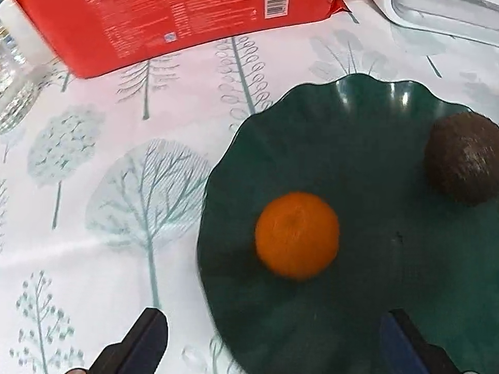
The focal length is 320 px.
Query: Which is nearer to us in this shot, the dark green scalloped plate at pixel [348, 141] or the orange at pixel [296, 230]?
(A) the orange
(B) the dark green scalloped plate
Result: A
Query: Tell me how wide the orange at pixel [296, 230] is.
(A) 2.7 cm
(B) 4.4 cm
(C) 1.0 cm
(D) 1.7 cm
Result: B
